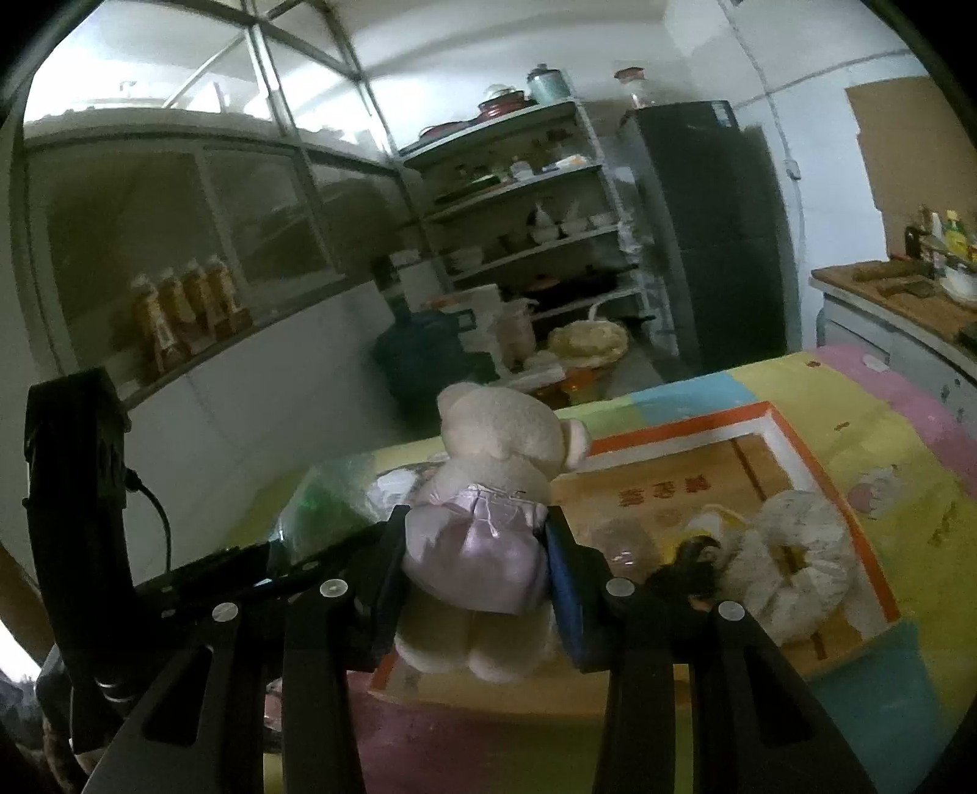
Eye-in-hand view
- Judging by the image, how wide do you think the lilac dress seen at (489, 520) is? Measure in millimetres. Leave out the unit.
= 38
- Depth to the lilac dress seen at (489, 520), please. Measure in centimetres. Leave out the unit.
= 10.3
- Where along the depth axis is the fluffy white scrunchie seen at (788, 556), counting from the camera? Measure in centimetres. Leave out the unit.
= 16.7
